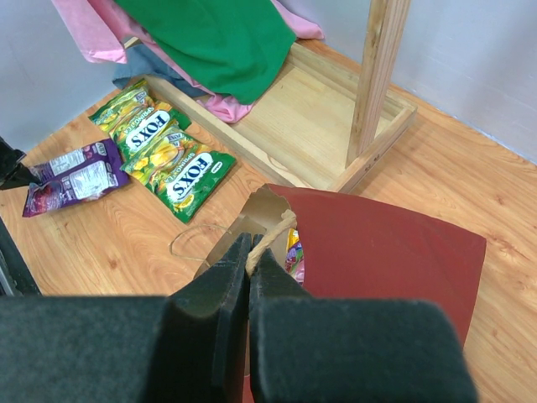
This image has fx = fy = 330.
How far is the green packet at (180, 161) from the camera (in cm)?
58.6
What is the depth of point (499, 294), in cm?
43.4
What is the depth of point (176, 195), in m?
0.541
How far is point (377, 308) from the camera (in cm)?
3.3
